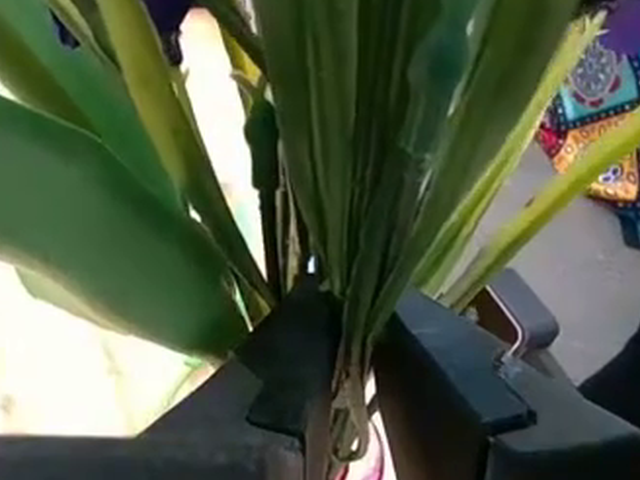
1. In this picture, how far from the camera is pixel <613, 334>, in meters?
Approximately 1.608 m
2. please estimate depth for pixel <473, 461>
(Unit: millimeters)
Approximately 63 mm
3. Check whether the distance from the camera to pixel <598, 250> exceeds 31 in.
Yes
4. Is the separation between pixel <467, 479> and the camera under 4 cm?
No
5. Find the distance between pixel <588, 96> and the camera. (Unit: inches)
Approximately 79.8 in
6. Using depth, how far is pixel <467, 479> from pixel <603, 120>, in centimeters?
Approximately 212.5 cm
